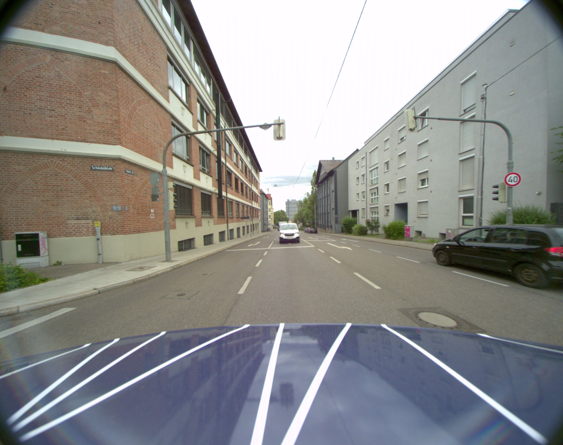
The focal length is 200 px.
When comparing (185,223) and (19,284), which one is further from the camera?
(185,223)

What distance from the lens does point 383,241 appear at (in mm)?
18427

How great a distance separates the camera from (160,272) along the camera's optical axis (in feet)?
23.3

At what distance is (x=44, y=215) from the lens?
7006mm

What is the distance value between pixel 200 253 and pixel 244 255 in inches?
114

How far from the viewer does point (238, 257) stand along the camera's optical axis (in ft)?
36.2

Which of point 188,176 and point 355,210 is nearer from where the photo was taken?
point 188,176

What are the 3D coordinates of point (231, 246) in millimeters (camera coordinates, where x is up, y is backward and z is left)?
(-1808, -16700, 4351)

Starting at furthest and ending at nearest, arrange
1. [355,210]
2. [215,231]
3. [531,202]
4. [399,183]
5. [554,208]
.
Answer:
1. [355,210]
2. [399,183]
3. [215,231]
4. [531,202]
5. [554,208]

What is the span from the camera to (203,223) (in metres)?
15.8

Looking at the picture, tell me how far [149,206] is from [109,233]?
218cm

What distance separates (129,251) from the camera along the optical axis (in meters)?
8.15

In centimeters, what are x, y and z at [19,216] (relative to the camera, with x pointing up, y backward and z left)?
(30, -678, 901)

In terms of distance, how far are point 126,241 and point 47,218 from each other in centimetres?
244

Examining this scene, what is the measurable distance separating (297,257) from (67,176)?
9.65 meters

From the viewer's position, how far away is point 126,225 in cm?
805

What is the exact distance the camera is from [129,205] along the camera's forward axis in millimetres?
8273

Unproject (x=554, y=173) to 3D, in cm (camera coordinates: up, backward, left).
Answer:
(254, -981, -1350)

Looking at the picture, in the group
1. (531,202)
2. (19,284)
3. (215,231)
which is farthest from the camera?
(215,231)

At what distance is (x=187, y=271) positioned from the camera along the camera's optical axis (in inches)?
303

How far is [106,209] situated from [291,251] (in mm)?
9087

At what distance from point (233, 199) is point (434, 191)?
2096 cm

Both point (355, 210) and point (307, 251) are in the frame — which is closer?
point (307, 251)
